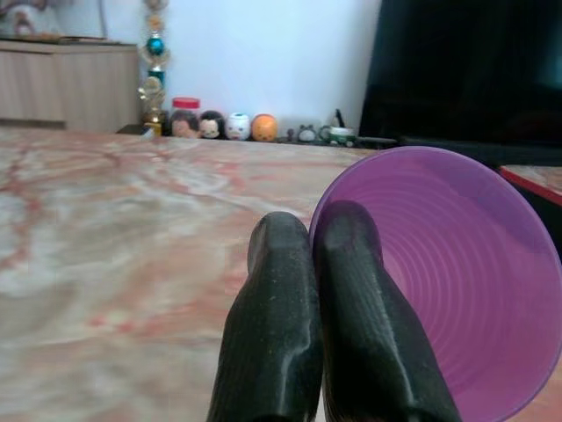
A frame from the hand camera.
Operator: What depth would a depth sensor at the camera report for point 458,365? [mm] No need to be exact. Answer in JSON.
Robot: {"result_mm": 115}
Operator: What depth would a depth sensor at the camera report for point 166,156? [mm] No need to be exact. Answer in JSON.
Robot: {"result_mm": 660}
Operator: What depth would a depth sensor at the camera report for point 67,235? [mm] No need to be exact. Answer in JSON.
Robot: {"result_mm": 382}
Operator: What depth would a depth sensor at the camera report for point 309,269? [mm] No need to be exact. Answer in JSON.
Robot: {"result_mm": 71}
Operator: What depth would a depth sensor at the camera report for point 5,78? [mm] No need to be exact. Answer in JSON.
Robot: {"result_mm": 820}
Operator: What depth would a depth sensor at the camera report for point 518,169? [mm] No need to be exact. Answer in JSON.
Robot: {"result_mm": 808}
